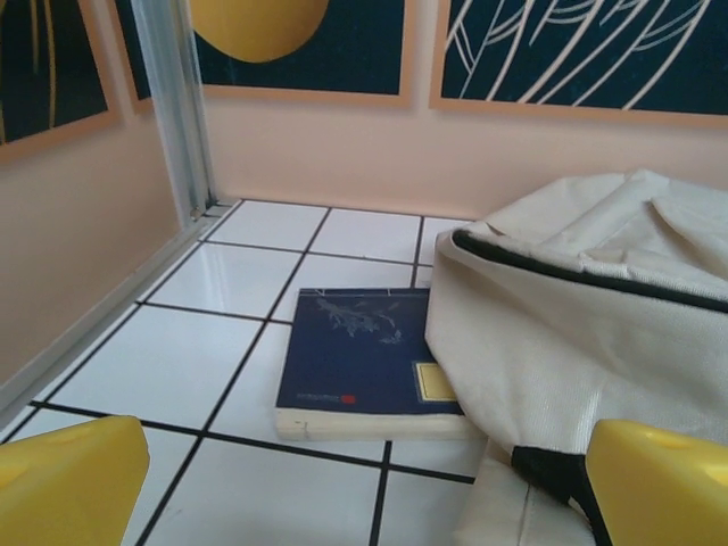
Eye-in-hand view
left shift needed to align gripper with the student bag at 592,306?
no
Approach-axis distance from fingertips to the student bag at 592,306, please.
94 mm
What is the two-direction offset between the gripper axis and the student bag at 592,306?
94 mm to the right, 23 mm down
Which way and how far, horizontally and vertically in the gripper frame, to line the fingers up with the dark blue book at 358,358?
4 mm to the left, 93 mm down
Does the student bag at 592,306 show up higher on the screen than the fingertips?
yes
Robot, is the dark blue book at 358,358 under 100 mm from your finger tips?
no
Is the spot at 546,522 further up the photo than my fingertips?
no
